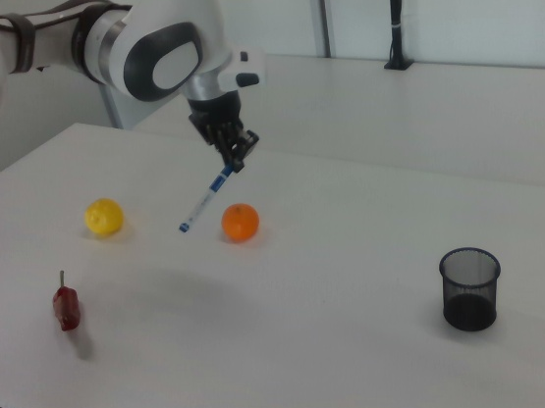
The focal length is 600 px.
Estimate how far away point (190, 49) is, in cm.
73.1
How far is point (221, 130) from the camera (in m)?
0.90
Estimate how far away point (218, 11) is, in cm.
76.5
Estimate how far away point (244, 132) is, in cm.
89.9
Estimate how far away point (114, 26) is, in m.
0.71
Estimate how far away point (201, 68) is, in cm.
79.1
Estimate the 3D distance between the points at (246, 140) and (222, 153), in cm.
9.1
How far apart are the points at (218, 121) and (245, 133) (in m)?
0.05
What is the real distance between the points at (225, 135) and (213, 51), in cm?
16.2
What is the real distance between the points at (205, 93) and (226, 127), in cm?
8.8
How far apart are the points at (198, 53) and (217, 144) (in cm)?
23.4
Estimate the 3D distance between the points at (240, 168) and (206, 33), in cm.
27.4
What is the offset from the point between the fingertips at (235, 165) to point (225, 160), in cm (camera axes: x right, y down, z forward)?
-1.5, -0.8, -1.3
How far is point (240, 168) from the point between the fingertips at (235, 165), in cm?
2.5
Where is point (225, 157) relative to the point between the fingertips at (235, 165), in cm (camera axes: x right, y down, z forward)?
-1.4, -1.2, -1.6
